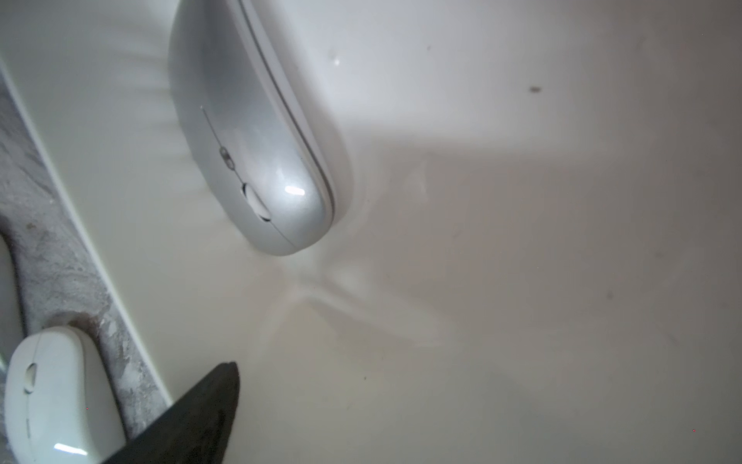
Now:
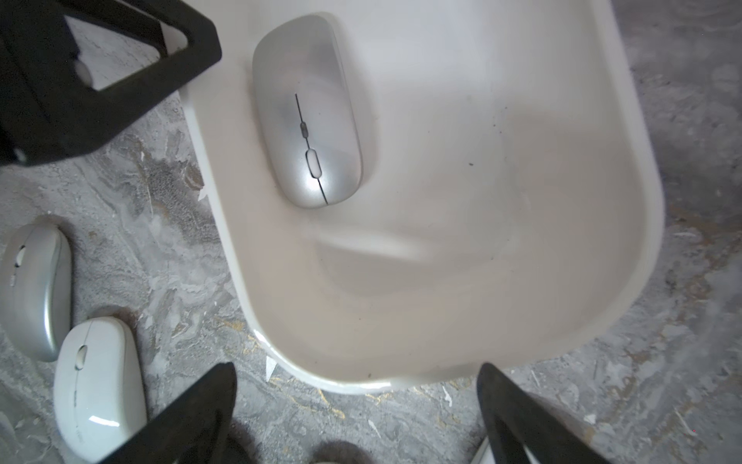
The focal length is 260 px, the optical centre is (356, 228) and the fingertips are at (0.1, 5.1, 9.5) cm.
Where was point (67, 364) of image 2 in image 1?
[16, 386]
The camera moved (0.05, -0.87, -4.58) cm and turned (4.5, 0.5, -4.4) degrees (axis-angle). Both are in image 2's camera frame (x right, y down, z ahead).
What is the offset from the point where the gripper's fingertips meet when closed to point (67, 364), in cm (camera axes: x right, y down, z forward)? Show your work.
In image 1: (16, 386)
Lens distortion: small
Without the rotation = (16, 386) rotated by (-4.5, -0.5, 4.4) degrees = (-20, 389)
Shift in x = -20 - 67 = -87 px
Pixels from centre = -20 - 356 = -376 px
Depth = (focal length * move right - pixels from centre * move ahead) / shift = (260 * 0.05 - (-376) * (-4.58)) / (-87) = (13 - 1722.08) / (-87) = -1709.08 / (-87) = 19.6 cm
Right of the camera: about -21.8 cm
Down from the camera: about 9.7 cm
Offset = (right, down, depth) - fingertips = (-21.8, 9.7, 19.6) - (0.1, 5.1, 9.5) = (-21.9, 4.6, 10.1) cm
Would the fingertips close on that exact spot? no
